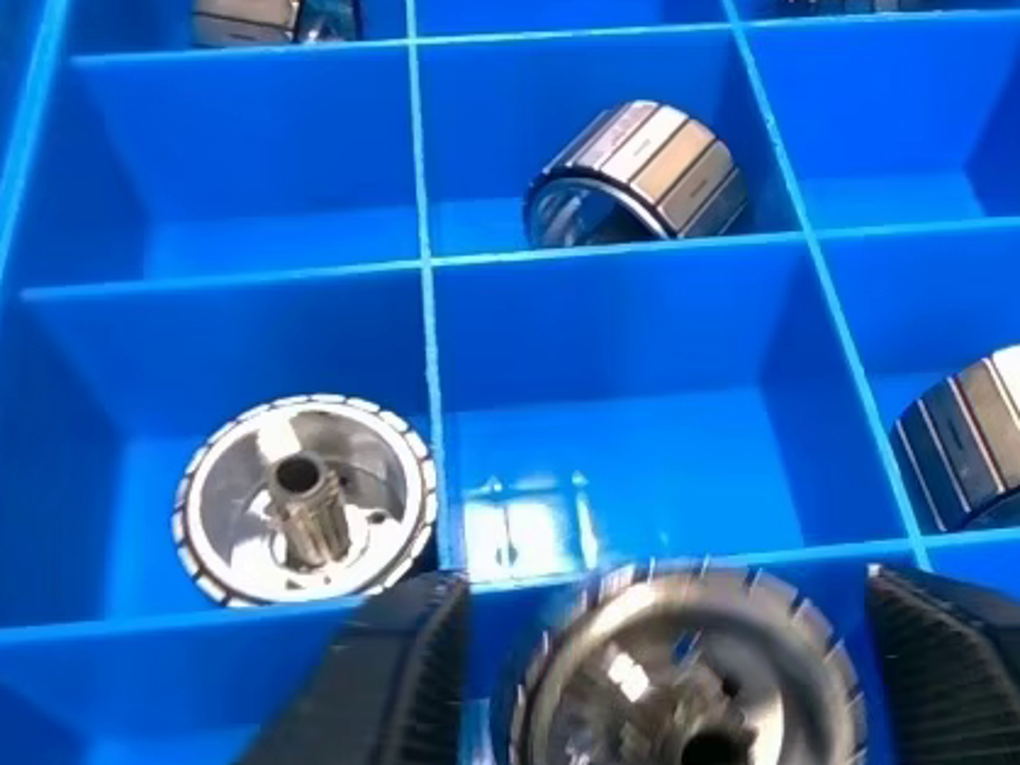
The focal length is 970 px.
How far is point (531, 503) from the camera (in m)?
0.154
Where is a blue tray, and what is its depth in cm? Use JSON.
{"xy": [137, 235], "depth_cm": 16.5}
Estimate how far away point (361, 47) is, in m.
0.153
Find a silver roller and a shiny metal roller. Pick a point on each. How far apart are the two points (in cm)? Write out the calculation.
Silver roller: pixel (646, 174), depth ≈ 14.8 cm
Shiny metal roller: pixel (677, 727), depth ≈ 8.9 cm
Offset across the image ≈ 7.1 cm
Depth offset = 14.8 - 8.9 = 5.9 cm
Total distance = √(offset across the image² + depth offset²) = √(7.1² + 5.9²) = 9.2 cm
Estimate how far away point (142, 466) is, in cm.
14.8
